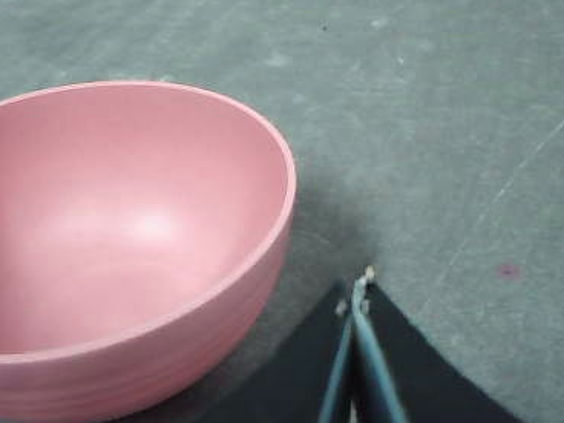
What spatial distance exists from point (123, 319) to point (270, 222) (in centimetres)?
8.3

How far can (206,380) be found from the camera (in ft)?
0.886

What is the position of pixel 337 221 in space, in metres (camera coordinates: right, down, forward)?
(0.027, 0.005, 0.329)

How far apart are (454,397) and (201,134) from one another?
227 millimetres

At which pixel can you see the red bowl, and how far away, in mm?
[72, 235], 316 mm

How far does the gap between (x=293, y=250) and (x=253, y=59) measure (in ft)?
0.646

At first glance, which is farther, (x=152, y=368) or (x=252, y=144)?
(x=252, y=144)

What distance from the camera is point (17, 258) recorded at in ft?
0.996

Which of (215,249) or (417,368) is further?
(215,249)

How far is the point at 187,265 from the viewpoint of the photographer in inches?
12.33

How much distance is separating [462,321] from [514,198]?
3.25 inches

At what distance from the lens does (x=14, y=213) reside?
304mm

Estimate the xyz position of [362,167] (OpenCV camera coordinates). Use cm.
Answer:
(4.2, -2.3, 35.9)

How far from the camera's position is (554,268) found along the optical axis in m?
0.286

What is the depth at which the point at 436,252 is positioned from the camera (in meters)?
0.304

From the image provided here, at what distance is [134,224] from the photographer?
31.9cm

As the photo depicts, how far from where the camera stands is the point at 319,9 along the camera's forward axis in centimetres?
52.1

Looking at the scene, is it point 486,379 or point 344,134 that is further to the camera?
point 344,134
